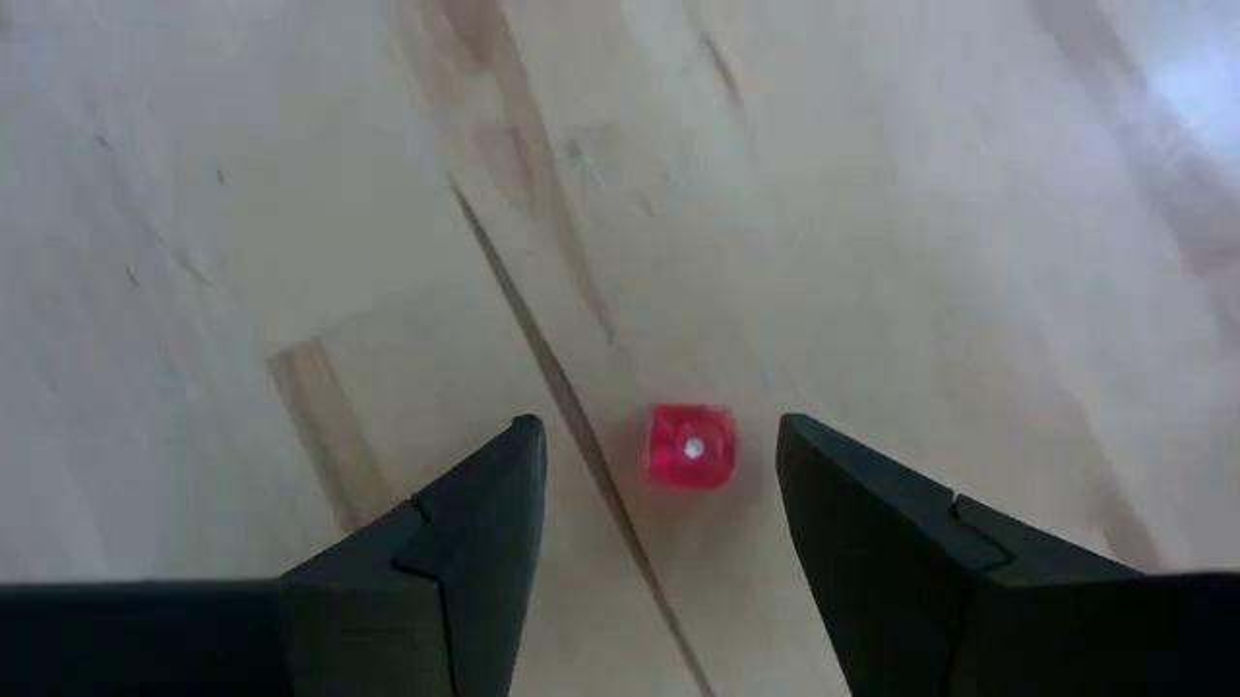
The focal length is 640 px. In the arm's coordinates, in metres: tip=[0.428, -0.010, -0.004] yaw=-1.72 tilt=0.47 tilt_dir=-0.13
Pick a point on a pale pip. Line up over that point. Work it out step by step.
Pale pip: pixel (690, 450)
Spot straight below the gripper: (678, 452)
Error right in the picture ~ 0.002 m
Error up in the picture ~ 0.001 m
Picture right, in the arm's axes = (cos(yaw), sin(yaw)) = (cos(-1.72), sin(-1.72)) = (-0.149, -0.989)
Picture up, in the arm's axes = (-sin(yaw), cos(yaw)) = (0.989, -0.149)
Move = error right * picture right + error up * picture up = 0.002 * (-0.149, -0.989) + 0.001 * (0.989, -0.149) = (0.001, -0.002) m
Goal = tip + move = (0.428, -0.010) + (0.001, -0.002) = (0.429, -0.012) m
Length of the move = sqrt(0.001**2 + (-0.002)**2) = 0.002 m
Already lined up (within 0.02 m)? 0.002 < 0.02, so yes
